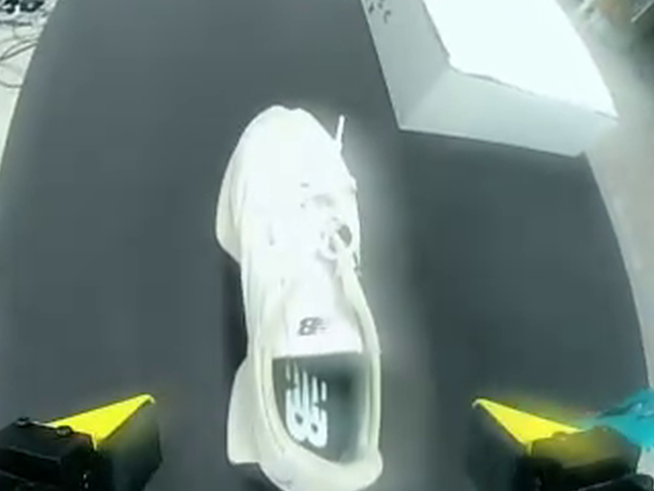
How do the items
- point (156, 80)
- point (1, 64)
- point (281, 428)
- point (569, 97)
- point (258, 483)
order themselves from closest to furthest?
point (281, 428) < point (258, 483) < point (156, 80) < point (569, 97) < point (1, 64)

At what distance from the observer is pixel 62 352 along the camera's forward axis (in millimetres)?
267

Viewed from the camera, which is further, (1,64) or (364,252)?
(1,64)

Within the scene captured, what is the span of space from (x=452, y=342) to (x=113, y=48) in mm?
436

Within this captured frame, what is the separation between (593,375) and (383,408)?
27.1 centimetres

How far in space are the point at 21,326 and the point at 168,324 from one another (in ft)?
0.391

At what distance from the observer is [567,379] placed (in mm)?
393

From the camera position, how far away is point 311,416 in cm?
27.0

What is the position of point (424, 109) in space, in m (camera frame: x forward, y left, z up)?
(0.404, -0.096, 0.134)

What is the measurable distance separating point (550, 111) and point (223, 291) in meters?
0.386

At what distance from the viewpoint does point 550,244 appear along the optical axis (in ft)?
1.470

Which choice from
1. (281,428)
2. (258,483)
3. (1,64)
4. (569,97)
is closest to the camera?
(281,428)

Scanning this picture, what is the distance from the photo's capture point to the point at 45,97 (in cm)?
32.8

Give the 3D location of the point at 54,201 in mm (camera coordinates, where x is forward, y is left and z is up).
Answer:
(302, 223, 36)

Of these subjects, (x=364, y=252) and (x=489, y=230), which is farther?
(x=489, y=230)

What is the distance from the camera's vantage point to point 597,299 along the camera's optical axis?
1.463ft

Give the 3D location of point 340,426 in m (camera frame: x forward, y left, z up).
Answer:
(0.267, -0.009, -0.119)

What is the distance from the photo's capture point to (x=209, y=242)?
1.088 feet

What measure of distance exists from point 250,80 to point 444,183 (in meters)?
0.220

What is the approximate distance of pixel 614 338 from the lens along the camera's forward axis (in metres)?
0.436

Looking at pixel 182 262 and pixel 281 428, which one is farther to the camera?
pixel 182 262

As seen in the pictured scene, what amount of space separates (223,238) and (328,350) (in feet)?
0.454

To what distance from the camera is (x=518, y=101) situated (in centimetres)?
39.5
